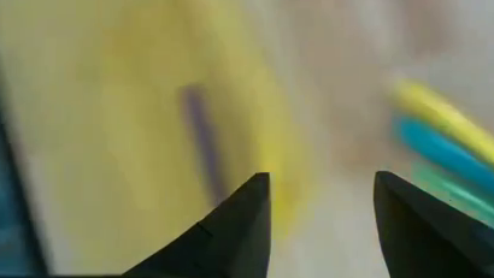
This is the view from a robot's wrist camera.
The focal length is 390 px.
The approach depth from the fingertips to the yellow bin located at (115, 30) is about 7 in.
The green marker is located 4 in from the end effector's fingertips.
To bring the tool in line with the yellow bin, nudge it left.
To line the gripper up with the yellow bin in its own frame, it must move 1 in up.
